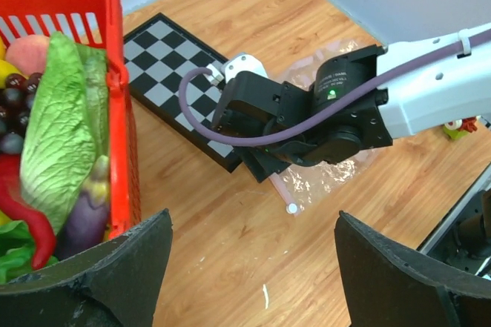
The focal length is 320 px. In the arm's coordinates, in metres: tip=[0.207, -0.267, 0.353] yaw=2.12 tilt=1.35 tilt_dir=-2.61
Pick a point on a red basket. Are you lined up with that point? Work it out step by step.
Red basket: at (20, 18)
Going straight down, the gripper lands at: (234, 300)
Error right in the image ≈ -0.257 m
Error up in the image ≈ 0.270 m
Image right, in the arm's axes = (cos(yaw), sin(yaw)) = (cos(2.12), sin(2.12)) = (-0.522, 0.853)
Image up, in the arm's axes = (-sin(yaw), cos(yaw)) = (-0.853, -0.522)
Move = error right · image right + error up · image up = -0.257 · (-0.522, 0.853) + 0.270 · (-0.853, -0.522) = (-0.096, -0.360) m
Target = tip + move = (0.207, -0.267) + (-0.096, -0.360) = (0.111, -0.627) m
Length of the move = √((-0.096)² + (-0.360)²) = 0.373 m
Lined up (within 0.02 m)? 0.373 ≥ 0.02, so no
